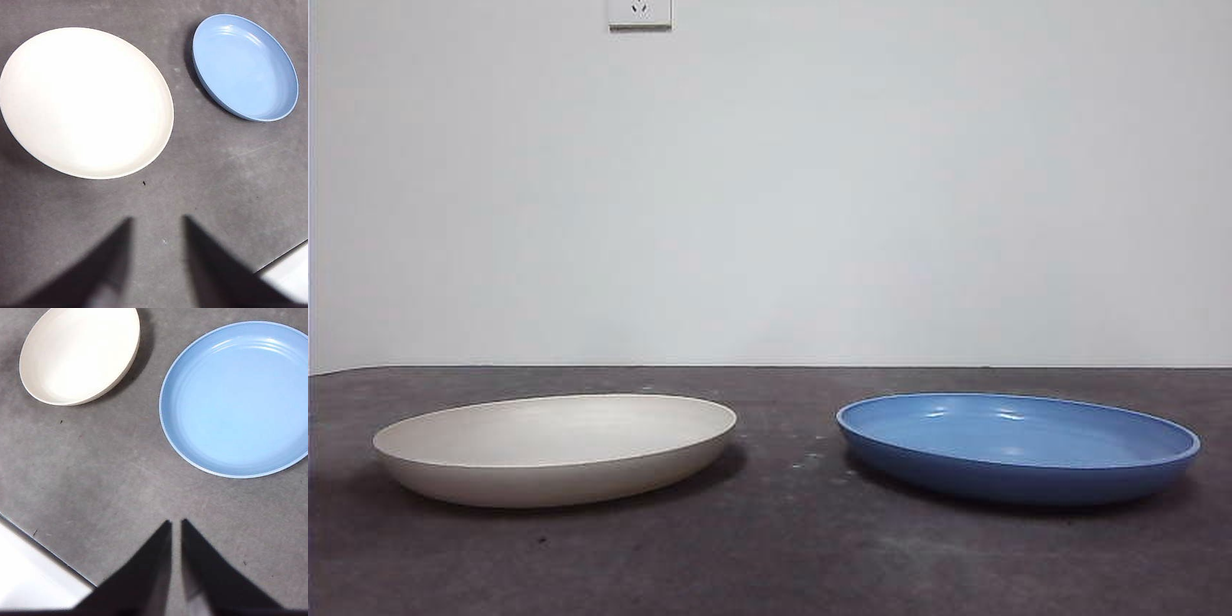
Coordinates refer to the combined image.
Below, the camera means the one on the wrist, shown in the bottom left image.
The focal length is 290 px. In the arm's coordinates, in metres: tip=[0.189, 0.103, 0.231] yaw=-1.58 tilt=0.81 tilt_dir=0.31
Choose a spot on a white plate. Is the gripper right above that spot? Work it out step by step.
White plate: at (81, 351)
Going straight down, the gripper lands at: (237, 560)
Offset right in the image ≈ -0.212 m
Offset up in the image ≈ 0.303 m
Image right, in the arm's axes = (cos(yaw), sin(yaw)) = (cos(-1.58), sin(-1.58)) = (-0.009, -1.000)
Image up, in the arm's axes = (-sin(yaw), cos(yaw)) = (1.000, -0.009)
Move = offset right × image right + offset up × image up = -0.212 × (-0.009, -1.000) + 0.303 × (1.000, -0.009) = (0.305, 0.209) m
New position = tip + move = (0.189, 0.103) + (0.305, 0.209) = (0.494, 0.312) m
Distance to move = √(0.305² + 0.209²) = 0.370 m
Lined up (within 0.02 m)? 0.370 ≥ 0.02, so no
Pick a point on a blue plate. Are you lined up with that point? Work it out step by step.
Blue plate: at (249, 398)
Going straight down, the gripper lands at: (237, 560)
Offset right in the image ≈ 0.029 m
Offset up in the image ≈ 0.185 m
Image right, in the arm's axes = (cos(yaw), sin(yaw)) = (cos(-1.58), sin(-1.58)) = (-0.009, -1.000)
Image up, in the arm's axes = (-sin(yaw), cos(yaw)) = (1.000, -0.009)
Move = offset right × image right + offset up × image up = 0.029 × (-0.009, -1.000) + 0.185 × (1.000, -0.009) = (0.185, -0.031) m
New position = tip + move = (0.189, 0.103) + (0.185, -0.031) = (0.374, 0.072) m
Distance to move = √(0.185² + (-0.031)²) = 0.188 m
Lined up (within 0.02 m)? 0.188 ≥ 0.02, so no
